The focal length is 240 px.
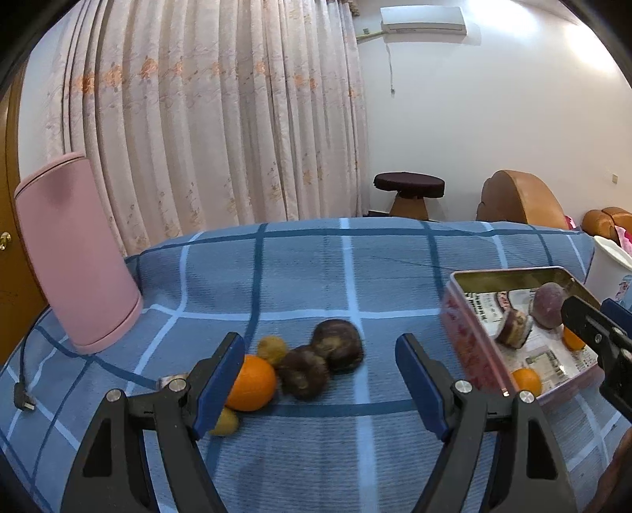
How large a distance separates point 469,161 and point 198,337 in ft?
8.343

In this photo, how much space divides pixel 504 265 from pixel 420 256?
4.93 inches

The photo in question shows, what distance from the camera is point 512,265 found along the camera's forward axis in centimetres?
24.7

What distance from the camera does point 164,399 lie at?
0.199ft

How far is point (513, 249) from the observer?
25.4 cm

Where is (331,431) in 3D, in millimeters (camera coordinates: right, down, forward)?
(9, 107, 137)

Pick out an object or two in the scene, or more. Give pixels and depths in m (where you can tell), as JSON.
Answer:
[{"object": "pink cylinder", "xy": [75, 256]}, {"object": "stool", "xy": [409, 193], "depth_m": 1.824}, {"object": "box", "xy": [470, 347], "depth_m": 0.158}]

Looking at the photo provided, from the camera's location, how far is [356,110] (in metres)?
1.878

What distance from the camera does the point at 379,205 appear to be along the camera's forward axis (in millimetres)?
2521

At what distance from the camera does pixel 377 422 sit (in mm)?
139

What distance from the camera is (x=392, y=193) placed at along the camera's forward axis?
2.374 metres

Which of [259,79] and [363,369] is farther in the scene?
[259,79]

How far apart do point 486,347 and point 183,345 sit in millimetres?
269

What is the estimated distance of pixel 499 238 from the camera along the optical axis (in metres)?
0.263

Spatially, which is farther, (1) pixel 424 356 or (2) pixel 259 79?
(2) pixel 259 79

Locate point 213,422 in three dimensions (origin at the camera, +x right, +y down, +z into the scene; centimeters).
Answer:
(-3.7, 5.4, 6.9)

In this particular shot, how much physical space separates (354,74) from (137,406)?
2536 millimetres

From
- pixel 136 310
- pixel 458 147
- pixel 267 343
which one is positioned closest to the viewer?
pixel 267 343
